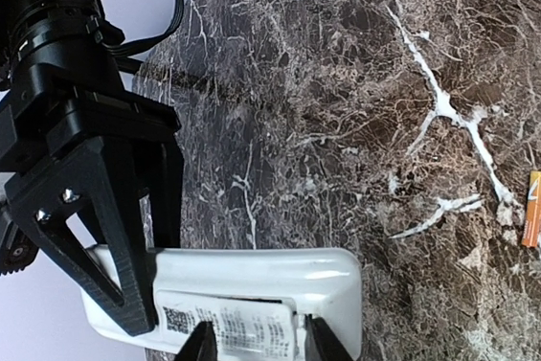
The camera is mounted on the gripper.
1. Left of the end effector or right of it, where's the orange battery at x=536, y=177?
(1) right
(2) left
1
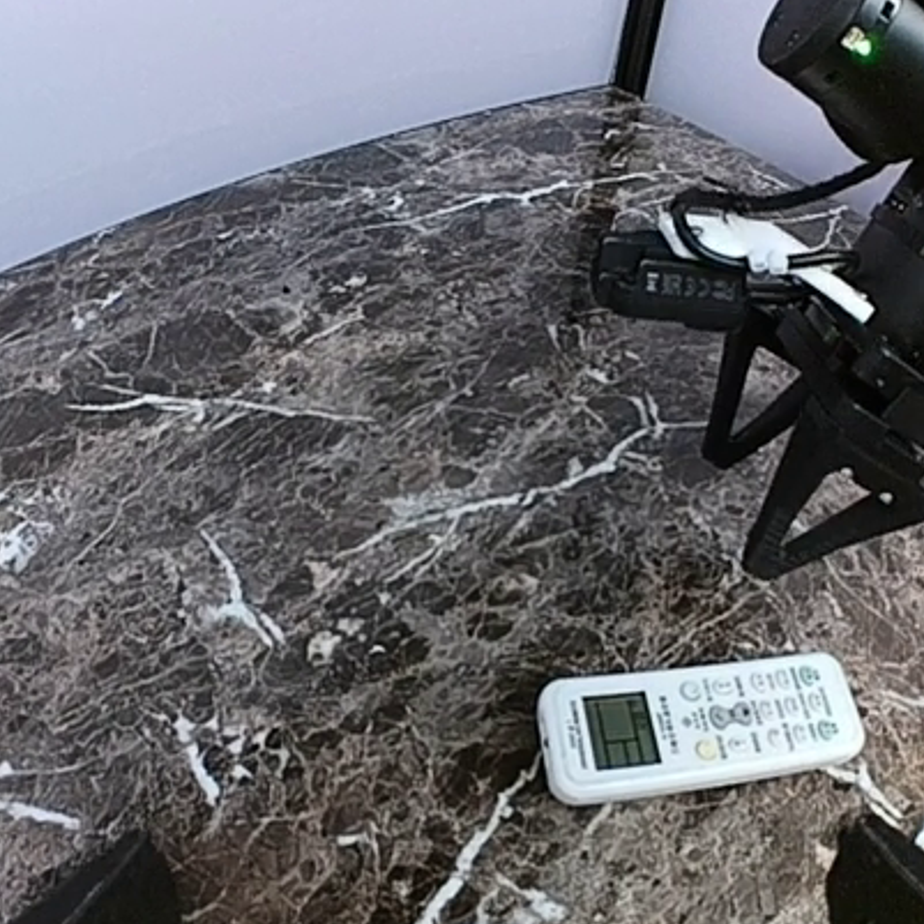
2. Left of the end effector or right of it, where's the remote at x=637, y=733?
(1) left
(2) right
2
